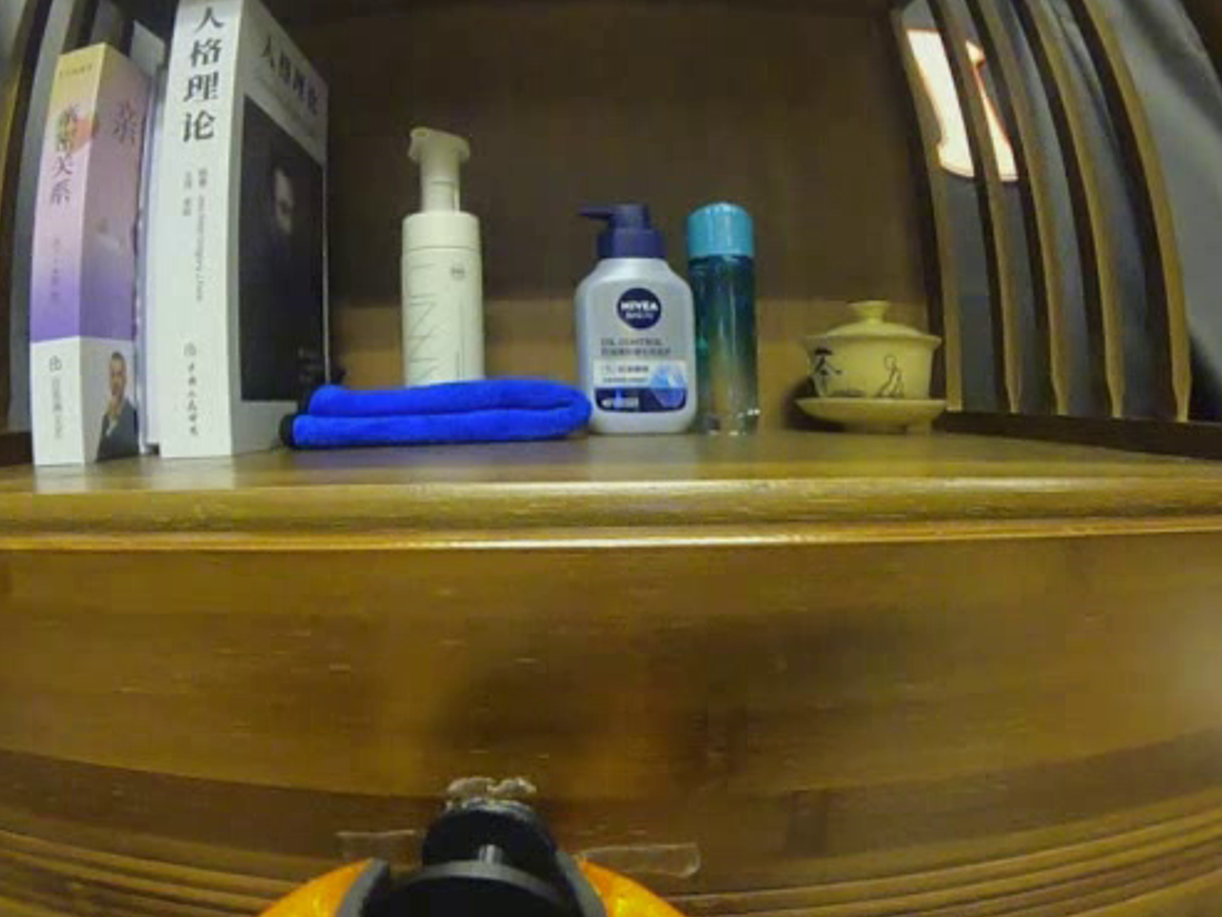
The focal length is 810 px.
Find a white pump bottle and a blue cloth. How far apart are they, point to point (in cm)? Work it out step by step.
White pump bottle: at (440, 232), depth: about 47.8 cm
Blue cloth: at (475, 411), depth: about 40.9 cm
Offset in the image plane: about 15.0 cm
Depth offset = 47.8 - 40.9 = 6.9 cm
Distance = sqrt(offset in the image plane^2 + depth offset^2) = sqrt(15.0^2 + 6.9^2) = 16.5 cm
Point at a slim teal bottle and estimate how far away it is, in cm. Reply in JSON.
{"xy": [719, 224], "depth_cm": 46.0}
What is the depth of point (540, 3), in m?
0.488
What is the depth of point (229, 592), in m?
0.163
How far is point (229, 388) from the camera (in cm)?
34.6
